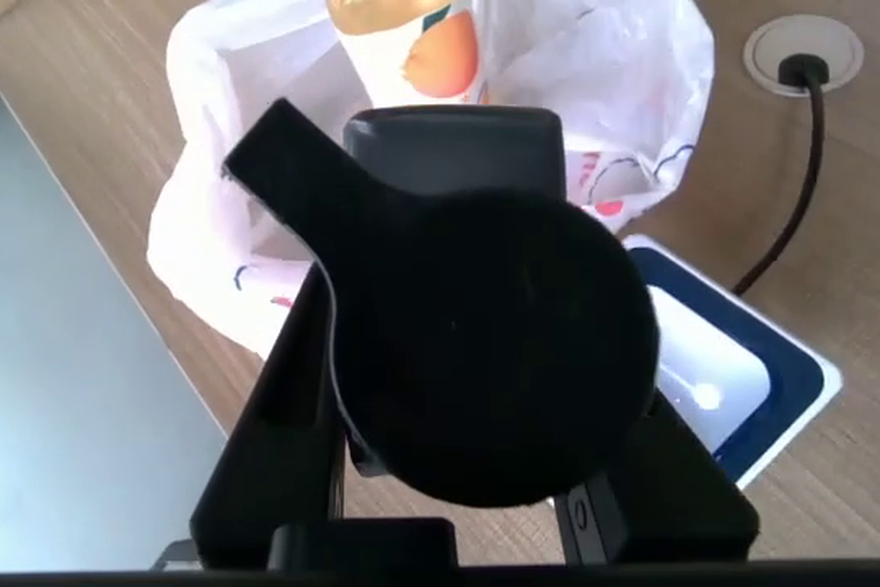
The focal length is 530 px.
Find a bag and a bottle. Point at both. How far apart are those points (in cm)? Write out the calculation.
Bag: at (602, 59), depth ≈ 29.9 cm
Bottle: at (409, 38), depth ≈ 23.1 cm
Offset in the image plane ≈ 11.3 cm
Depth offset = 29.9 - 23.1 = 6.8 cm
Straight-line distance = √(offset in the image plane² + depth offset²) = √(11.3² + 6.8²) = 13.2 cm
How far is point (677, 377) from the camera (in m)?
0.206
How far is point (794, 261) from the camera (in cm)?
27.0
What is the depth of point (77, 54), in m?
0.483
